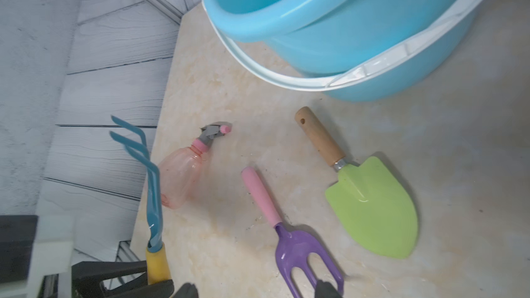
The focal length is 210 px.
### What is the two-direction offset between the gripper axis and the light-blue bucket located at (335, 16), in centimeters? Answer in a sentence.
Lining up the fingers on the light-blue bucket means moving them 4.3 cm right and 10.5 cm up.

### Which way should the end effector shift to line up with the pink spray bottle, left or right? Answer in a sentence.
With respect to the fingers, the pink spray bottle is located on the left.

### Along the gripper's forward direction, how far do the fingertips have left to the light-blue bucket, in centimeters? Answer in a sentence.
In the gripper's forward direction, the gap from the tips to the light-blue bucket measures 7.8 cm.

